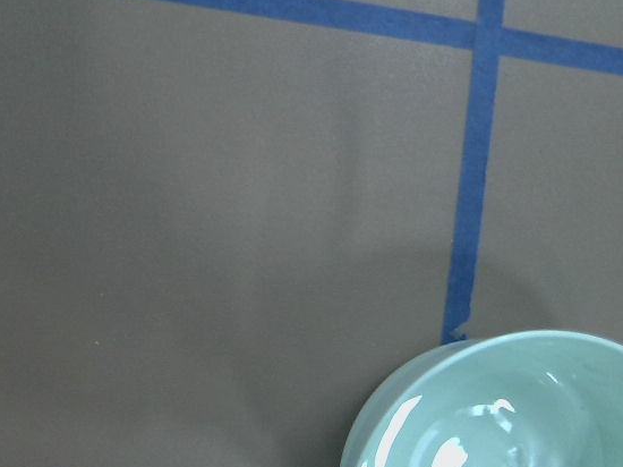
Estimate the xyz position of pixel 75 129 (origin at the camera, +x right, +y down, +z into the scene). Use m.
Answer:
(-0.077, -0.034, 0.171)

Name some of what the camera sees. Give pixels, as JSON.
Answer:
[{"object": "water", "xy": [494, 464]}]

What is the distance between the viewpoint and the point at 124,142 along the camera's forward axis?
6.80 inches

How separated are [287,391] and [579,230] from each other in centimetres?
12.2

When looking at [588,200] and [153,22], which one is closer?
[153,22]

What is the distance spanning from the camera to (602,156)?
0.20m

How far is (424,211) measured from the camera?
7.39 inches

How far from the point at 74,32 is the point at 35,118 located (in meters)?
0.03

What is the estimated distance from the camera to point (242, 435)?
17.9 cm

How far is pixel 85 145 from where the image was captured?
0.561 feet

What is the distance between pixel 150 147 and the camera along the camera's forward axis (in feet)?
0.57

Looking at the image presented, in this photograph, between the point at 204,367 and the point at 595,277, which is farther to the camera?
the point at 595,277

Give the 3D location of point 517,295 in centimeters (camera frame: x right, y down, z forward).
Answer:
(7.5, 2.3, 19.3)

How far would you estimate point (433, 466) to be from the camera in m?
0.20

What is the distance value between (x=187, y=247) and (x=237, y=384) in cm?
5.0

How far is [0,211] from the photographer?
16.8cm

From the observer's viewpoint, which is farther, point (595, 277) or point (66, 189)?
point (595, 277)

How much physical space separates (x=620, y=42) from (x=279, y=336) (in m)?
0.17
